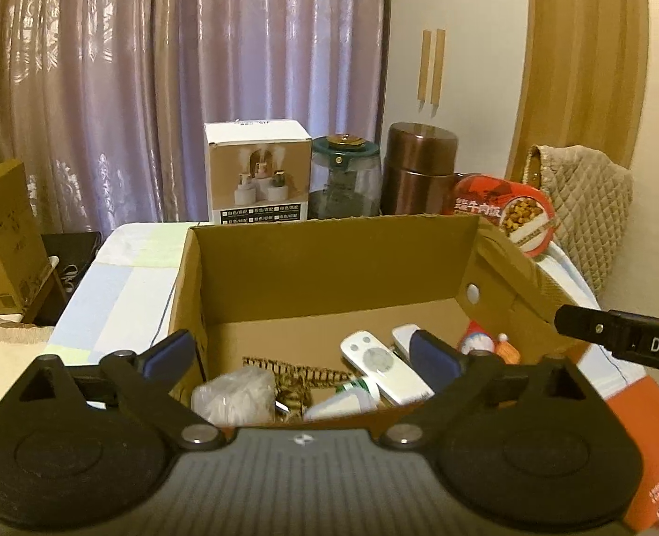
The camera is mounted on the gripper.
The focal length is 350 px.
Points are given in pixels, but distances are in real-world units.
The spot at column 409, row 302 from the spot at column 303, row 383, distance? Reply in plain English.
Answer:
Roughly 7.5 inches in a straight line.
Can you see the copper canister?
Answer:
Yes
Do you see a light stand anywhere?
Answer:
No
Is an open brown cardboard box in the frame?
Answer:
Yes
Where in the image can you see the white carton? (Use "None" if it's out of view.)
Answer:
column 258, row 171
